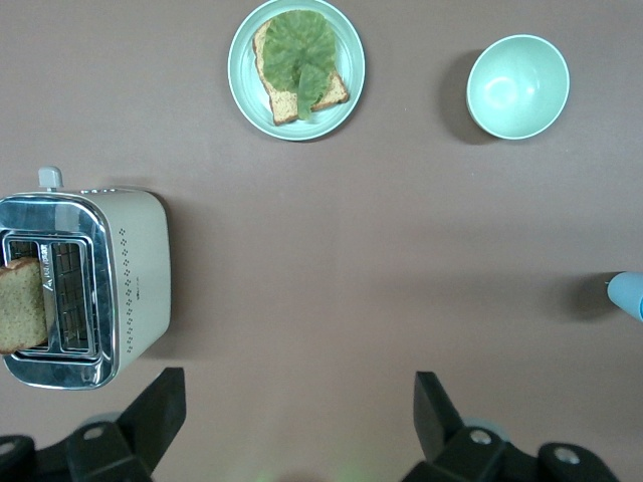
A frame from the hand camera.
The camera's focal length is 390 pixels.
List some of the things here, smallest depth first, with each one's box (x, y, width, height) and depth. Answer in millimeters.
bread slice: [0, 258, 47, 96], 459 mm
silver toaster: [0, 167, 171, 223], 463 mm
green lettuce leaf: [263, 10, 73, 109], 548 mm
mint green bowl: [466, 34, 104, 106], 560 mm
bread slice: [252, 20, 98, 106], 570 mm
light green plate: [228, 0, 138, 141], 577 mm

